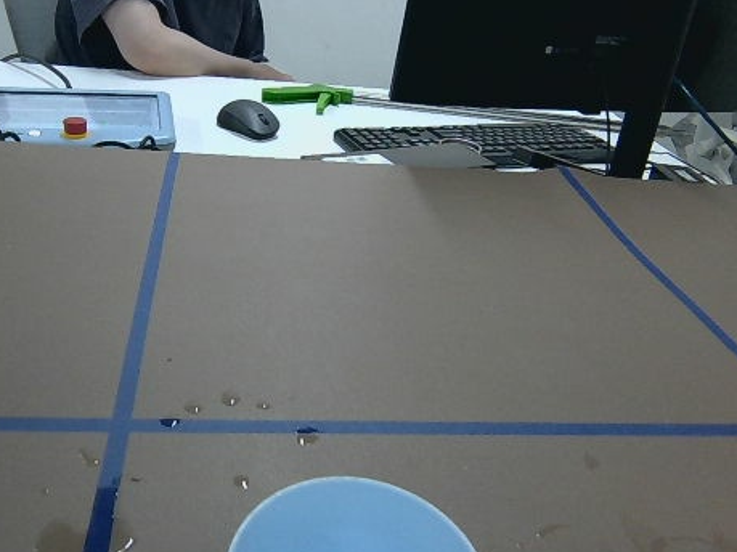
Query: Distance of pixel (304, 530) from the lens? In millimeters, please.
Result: 245 mm.
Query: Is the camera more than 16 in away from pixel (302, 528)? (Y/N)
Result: N.
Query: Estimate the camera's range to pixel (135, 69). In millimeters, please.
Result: 1297 mm.
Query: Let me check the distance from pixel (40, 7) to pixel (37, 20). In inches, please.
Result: 1.0 in.
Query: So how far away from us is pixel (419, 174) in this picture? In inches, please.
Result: 29.1 in.
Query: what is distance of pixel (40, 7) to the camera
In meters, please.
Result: 1.400 m.
